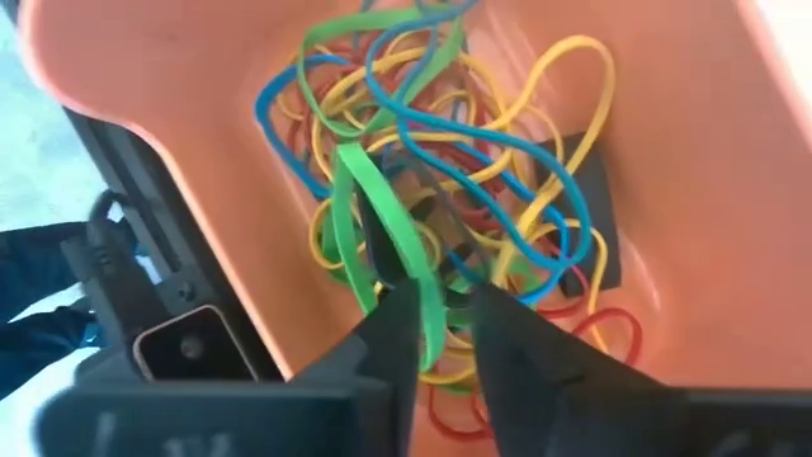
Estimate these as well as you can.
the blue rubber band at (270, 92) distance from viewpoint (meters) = 0.16
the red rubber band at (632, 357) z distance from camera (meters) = 0.16
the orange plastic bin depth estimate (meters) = 0.10
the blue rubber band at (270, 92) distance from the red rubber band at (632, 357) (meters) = 0.17
